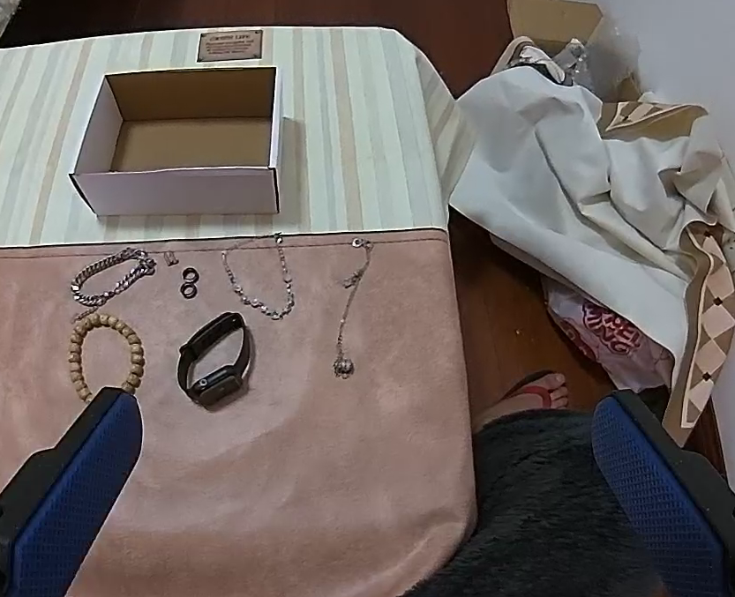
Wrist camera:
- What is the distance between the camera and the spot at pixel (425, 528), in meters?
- 0.395 meters
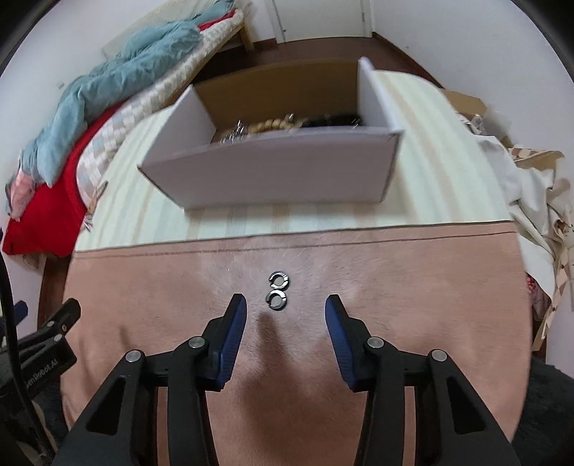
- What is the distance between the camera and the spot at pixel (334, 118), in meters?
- 0.184 meters
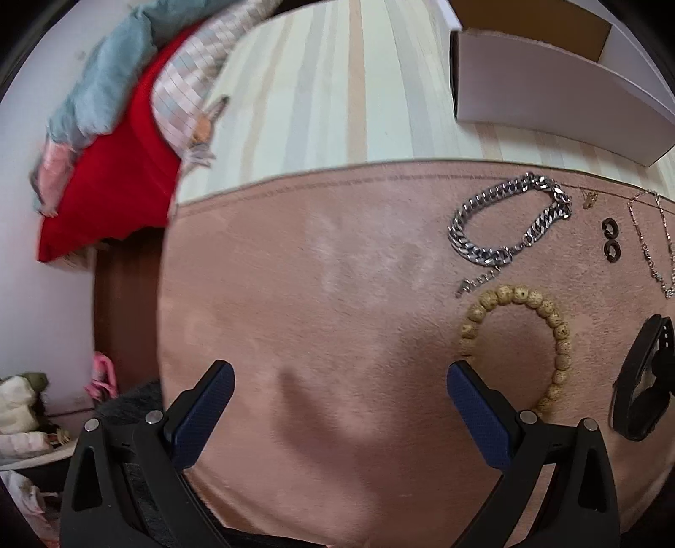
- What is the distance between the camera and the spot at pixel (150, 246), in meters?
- 0.915 meters
